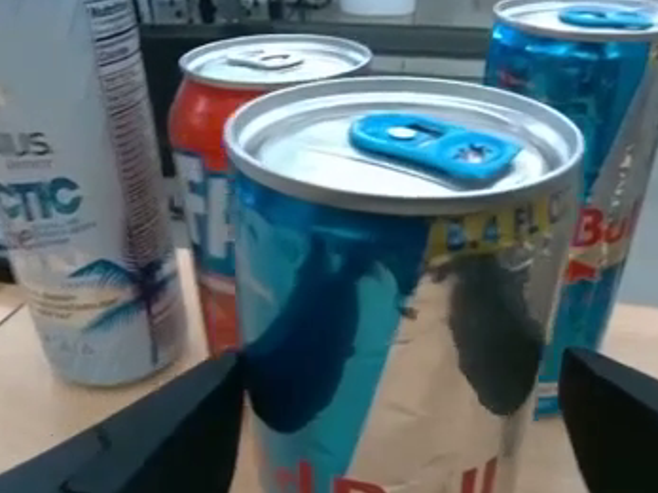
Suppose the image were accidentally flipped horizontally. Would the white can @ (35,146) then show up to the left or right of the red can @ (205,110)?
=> Right
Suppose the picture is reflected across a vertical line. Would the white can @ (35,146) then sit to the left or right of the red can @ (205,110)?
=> Right
